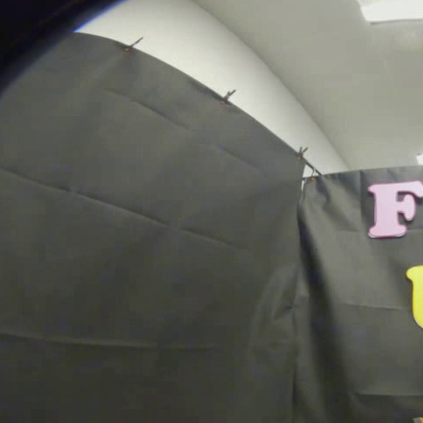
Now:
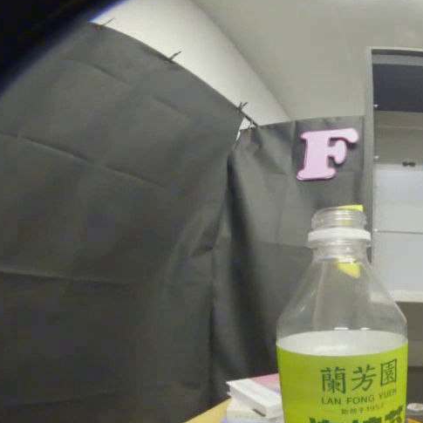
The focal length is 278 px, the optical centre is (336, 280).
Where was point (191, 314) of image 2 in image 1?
[275, 371]
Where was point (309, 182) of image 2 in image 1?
[381, 240]
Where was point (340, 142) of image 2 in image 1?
[408, 197]
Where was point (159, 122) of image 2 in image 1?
[229, 180]
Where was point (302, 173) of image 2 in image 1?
[373, 231]
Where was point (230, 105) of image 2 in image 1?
[291, 151]
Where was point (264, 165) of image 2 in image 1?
[335, 220]
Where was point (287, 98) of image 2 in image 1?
[334, 136]
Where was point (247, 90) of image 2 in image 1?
[297, 131]
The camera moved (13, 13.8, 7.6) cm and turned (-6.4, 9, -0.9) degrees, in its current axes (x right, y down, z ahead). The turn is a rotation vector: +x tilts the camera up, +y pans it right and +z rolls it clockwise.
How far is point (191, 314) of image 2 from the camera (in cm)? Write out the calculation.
In image 1: (275, 371)
Lens distortion: too large to triangulate
Estimated depth ≈ 90.3 cm
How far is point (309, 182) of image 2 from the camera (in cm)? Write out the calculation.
In image 1: (381, 240)
Lens distortion: too large to triangulate
Estimated depth ≈ 111.2 cm
